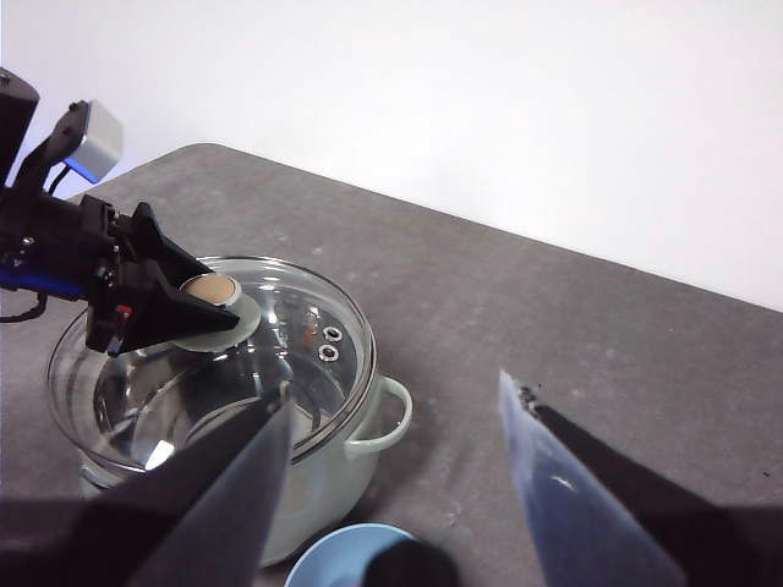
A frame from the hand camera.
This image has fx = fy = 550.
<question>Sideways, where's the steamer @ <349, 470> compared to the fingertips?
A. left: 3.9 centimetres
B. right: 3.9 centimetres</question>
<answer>A</answer>
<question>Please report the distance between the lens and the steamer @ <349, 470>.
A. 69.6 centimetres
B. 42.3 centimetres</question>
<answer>B</answer>
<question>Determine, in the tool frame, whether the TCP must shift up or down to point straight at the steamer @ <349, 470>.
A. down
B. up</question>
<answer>A</answer>
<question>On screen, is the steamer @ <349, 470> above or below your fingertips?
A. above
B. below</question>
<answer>B</answer>
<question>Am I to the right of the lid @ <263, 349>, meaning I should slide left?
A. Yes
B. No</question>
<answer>A</answer>
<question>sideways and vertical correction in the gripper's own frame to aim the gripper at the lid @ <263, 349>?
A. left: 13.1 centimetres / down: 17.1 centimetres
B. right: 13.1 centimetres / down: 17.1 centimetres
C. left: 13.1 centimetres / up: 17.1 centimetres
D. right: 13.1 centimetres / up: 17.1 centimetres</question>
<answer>A</answer>
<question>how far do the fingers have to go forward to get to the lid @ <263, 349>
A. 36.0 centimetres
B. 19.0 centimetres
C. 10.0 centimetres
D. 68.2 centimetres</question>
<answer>A</answer>
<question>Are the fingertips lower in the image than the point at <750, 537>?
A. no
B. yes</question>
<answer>A</answer>
